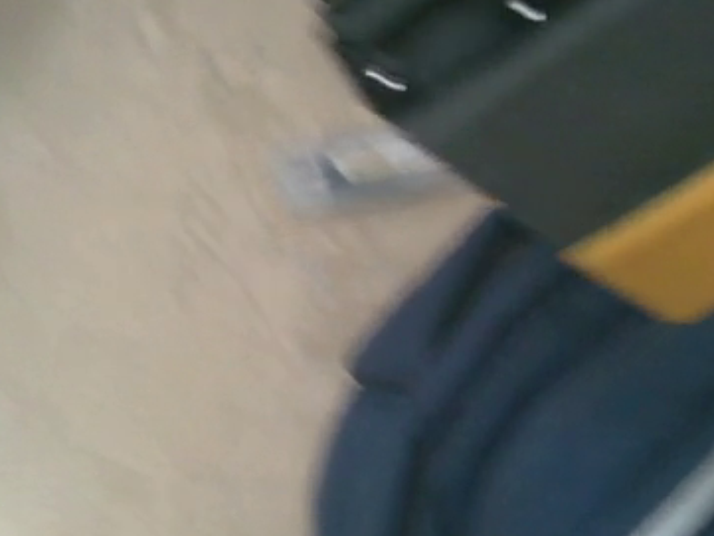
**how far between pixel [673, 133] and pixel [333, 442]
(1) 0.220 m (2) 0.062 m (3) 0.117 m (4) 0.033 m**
(1)

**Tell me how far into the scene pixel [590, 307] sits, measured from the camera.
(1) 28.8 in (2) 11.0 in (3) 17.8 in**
(2)

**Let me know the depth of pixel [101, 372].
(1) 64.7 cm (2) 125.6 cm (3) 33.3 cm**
(3)

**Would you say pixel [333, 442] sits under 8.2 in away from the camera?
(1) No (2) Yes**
(1)

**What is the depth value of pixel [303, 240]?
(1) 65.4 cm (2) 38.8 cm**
(2)

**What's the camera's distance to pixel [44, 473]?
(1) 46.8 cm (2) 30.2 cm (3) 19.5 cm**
(2)

